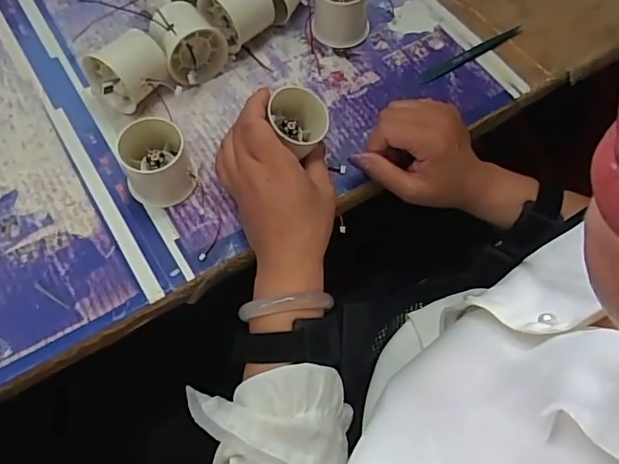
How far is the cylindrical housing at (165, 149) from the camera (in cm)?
42.0
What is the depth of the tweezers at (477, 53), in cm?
51.6
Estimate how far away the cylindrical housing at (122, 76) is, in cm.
45.6
